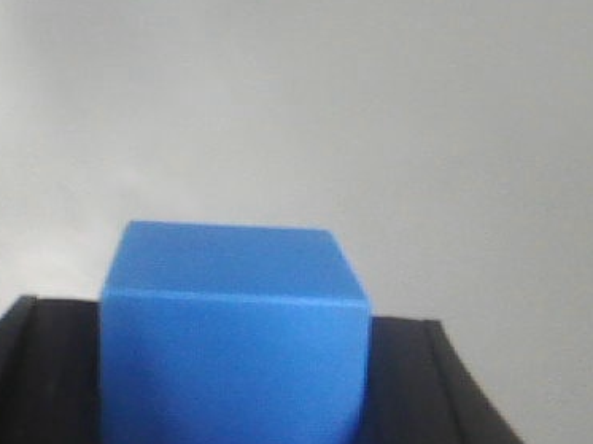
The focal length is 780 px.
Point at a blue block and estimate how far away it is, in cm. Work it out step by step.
Location: (236, 327)
Endpoints: (100, 375), (364, 383)
Size in the image = √((364 - 100)² + (383 - 375)²) = 264 px
Physical size ≈ 3.3 cm
Depth = focal length · physical size / size in the image = 780 · 3.3 / 264 = 9.8 cm
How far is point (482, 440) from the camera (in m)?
0.086
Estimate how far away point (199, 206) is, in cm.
25.5
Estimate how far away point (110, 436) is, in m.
0.100
